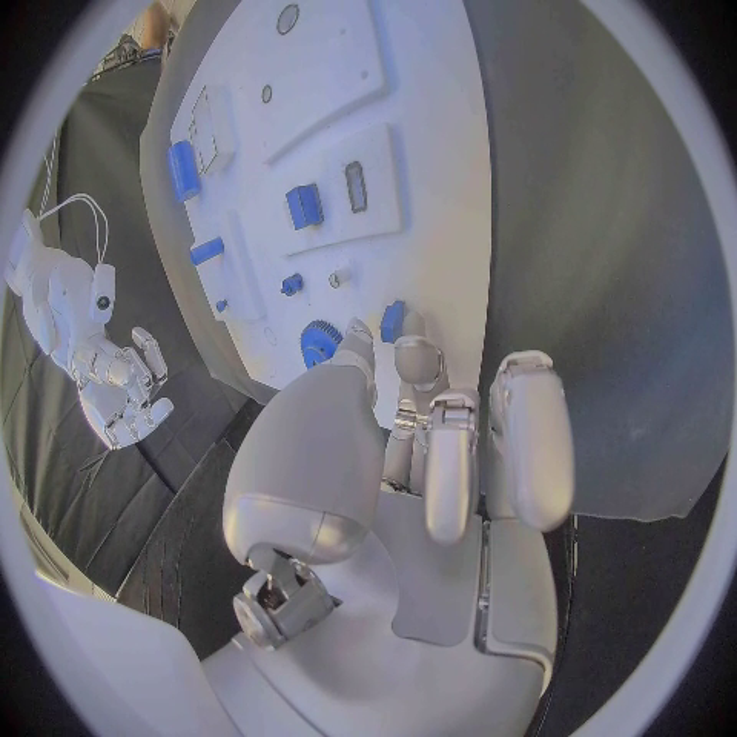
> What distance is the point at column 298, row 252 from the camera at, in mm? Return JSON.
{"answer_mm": 166}
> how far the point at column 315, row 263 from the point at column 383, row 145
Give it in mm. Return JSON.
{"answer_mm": 96}
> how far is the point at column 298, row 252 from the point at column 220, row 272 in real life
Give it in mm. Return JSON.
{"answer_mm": 145}
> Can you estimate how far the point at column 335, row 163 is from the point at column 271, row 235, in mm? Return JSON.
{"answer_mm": 90}
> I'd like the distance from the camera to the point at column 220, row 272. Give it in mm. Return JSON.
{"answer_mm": 220}
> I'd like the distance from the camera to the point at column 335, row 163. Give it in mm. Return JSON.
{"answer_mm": 109}
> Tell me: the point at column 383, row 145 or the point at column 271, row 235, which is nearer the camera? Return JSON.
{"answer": "point at column 383, row 145"}
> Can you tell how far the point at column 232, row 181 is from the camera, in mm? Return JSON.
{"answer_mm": 153}
